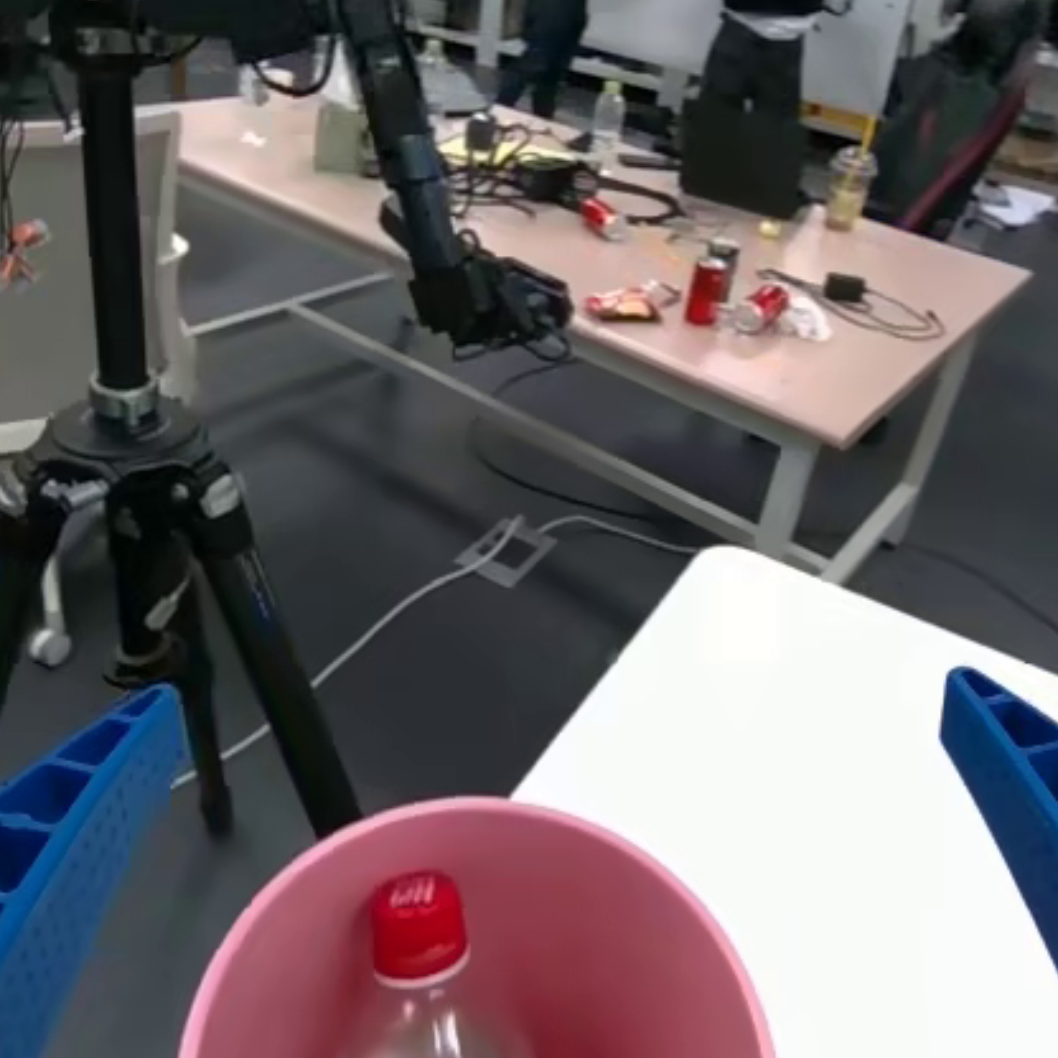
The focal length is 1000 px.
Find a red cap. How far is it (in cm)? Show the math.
Location: (413, 924)
Edge pixels: (372, 925), (464, 925)
Apparent span = 464 - 372 = 92 px
True span: about 3.0 cm
Depth = focal length * true span / apparent span = 1000 * 3.0 / 92 = 32.6 cm
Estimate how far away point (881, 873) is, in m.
0.612
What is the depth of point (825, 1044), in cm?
51.3
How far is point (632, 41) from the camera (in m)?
6.196
